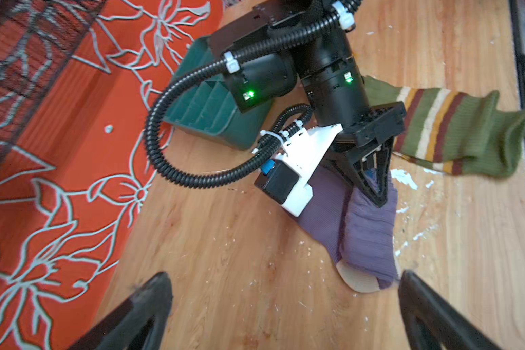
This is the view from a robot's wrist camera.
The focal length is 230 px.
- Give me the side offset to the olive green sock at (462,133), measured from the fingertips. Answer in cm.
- That's 21.1 cm to the right.
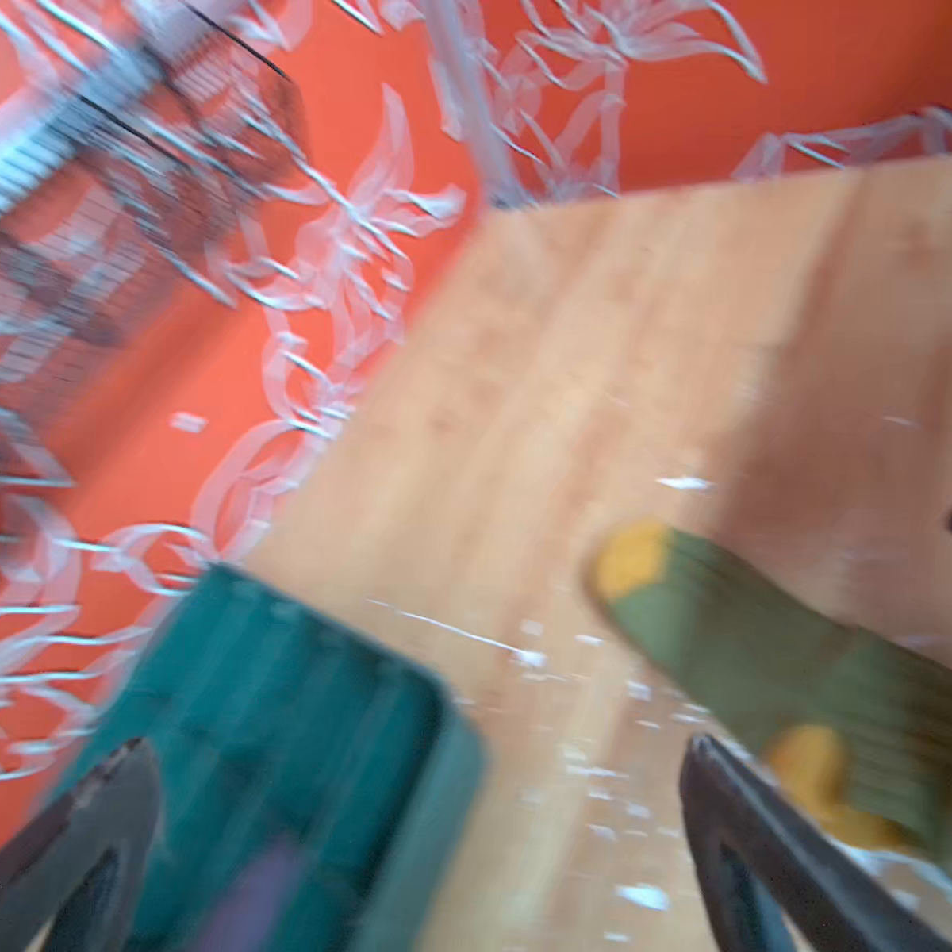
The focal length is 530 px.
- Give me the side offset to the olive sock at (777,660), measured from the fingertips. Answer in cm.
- That's 22.4 cm to the right.
